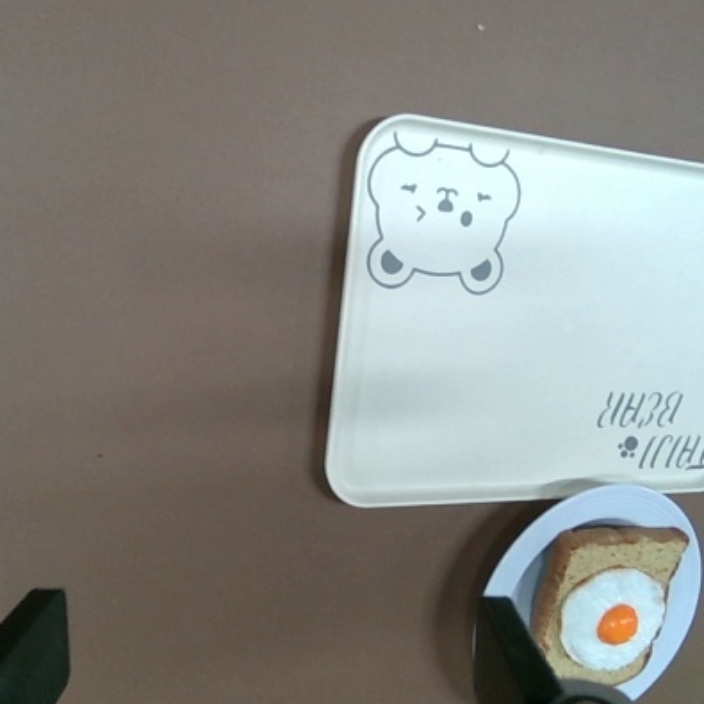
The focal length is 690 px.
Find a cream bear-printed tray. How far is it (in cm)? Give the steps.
Position in the image: (556, 300)
Edges: (539, 498), (577, 145)
Apparent size = √((577 − 539)² + (498 − 145)²) = 355 px
Real size ≈ 26.7 cm
Distance = focal length × real size ÷ apparent size = 690 × 26.7 ÷ 355 = 51.9 cm
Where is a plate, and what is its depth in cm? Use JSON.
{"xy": [608, 505], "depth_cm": 53.5}
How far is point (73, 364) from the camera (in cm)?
41.9
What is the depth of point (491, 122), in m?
0.469
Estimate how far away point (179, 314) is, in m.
0.432
